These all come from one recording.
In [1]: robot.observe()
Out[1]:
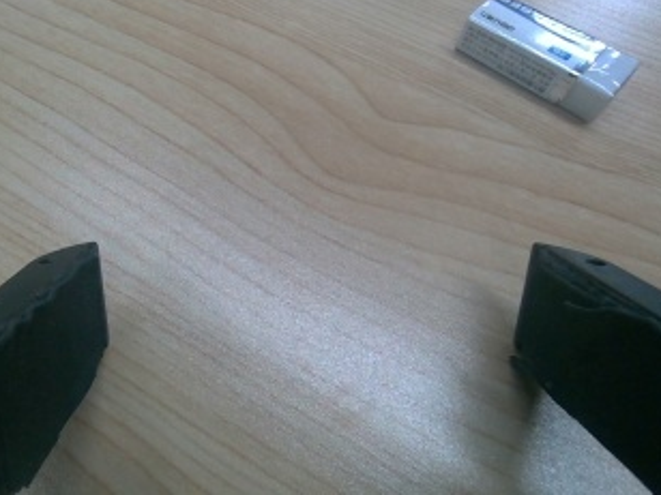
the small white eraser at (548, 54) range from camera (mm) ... 124
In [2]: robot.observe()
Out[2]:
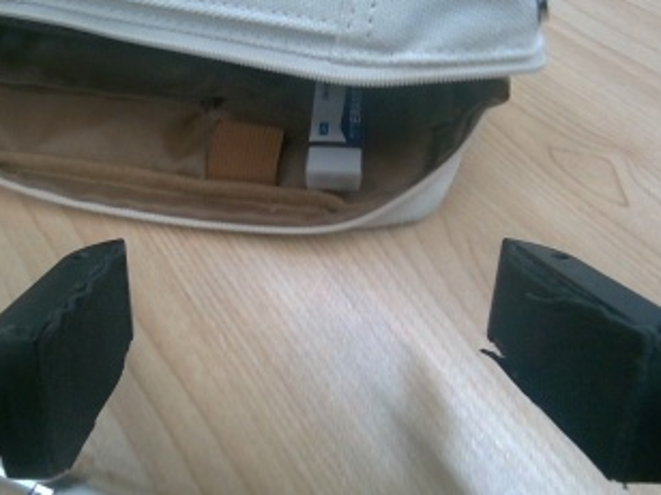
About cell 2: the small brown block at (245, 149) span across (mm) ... 24
